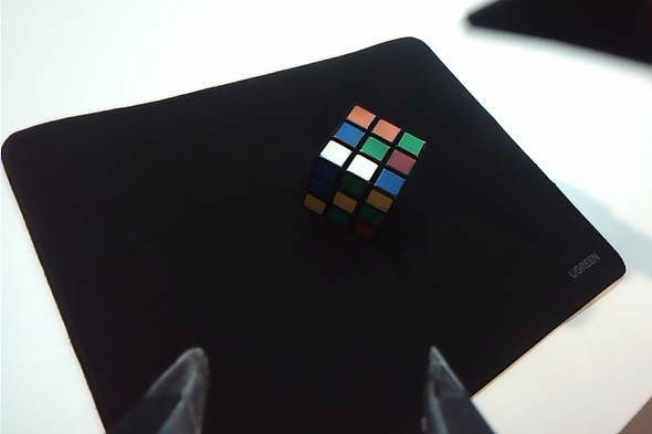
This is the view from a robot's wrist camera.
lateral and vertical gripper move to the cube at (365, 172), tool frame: right 0.9 cm, down 7.3 cm
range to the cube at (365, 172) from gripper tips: 22.0 cm
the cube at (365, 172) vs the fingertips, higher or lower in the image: higher
